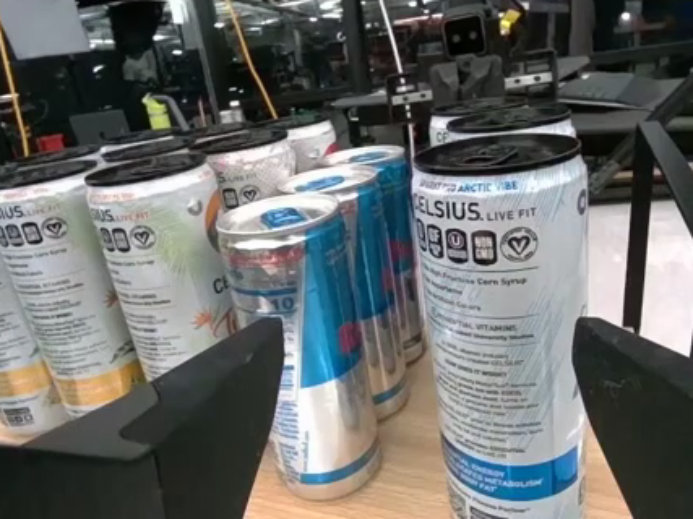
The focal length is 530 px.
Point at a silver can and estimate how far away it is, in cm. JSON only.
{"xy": [283, 232], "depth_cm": 20.2}
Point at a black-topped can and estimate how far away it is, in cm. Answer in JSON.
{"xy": [499, 185], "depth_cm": 15.2}
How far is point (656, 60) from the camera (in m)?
3.331
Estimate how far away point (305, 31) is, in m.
3.339
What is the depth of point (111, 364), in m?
0.282
